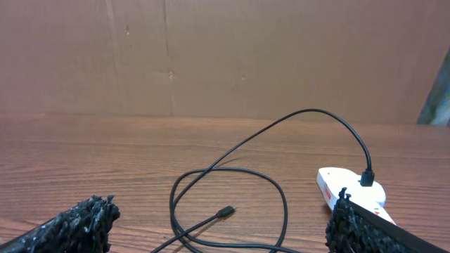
From the tips of the fingers, how far is it to the black connector @ (368,176)?
The black connector @ (368,176) is 26.9 cm away.
